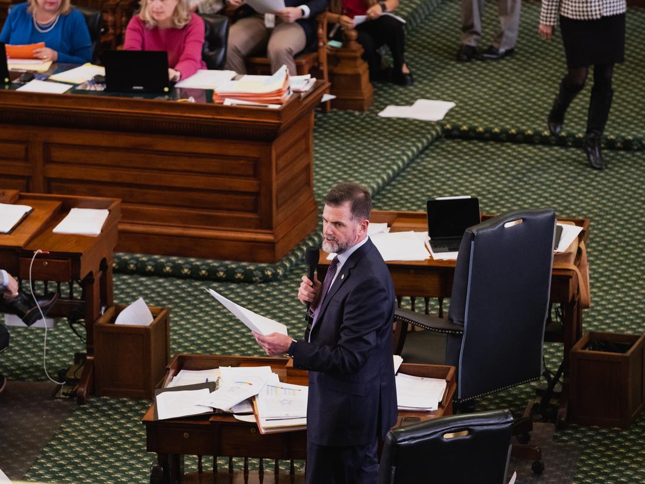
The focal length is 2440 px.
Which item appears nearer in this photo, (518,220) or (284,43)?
(518,220)

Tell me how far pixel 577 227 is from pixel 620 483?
1577 millimetres

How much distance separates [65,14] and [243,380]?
7745 mm

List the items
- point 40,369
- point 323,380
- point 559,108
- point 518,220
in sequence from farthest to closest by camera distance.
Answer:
point 559,108 > point 40,369 > point 518,220 > point 323,380

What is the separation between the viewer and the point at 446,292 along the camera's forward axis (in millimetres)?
10860

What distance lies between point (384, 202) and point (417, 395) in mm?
8011

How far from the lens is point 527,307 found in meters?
9.97

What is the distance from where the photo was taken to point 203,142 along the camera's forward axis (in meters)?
14.2

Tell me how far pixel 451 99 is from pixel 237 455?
12.2 m

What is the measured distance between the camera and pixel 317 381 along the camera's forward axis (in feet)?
26.3

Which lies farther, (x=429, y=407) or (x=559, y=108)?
(x=559, y=108)

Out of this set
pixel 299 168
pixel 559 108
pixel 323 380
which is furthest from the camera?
pixel 559 108

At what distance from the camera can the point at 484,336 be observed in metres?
9.82

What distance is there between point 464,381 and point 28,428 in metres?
2.35

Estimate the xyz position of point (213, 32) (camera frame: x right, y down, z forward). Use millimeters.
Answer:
(-738, -1425, 16609)

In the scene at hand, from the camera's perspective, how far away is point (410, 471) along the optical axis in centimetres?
678

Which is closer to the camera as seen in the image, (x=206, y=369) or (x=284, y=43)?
(x=206, y=369)

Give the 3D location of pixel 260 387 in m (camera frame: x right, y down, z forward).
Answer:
(-0.22, 0.51, 8.58)

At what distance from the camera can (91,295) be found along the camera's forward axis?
1166cm

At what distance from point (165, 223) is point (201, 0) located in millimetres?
4455

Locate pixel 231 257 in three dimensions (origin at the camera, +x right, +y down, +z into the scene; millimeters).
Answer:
(-544, 92, 14578)

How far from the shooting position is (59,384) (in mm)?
11874

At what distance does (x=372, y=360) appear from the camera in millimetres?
7930
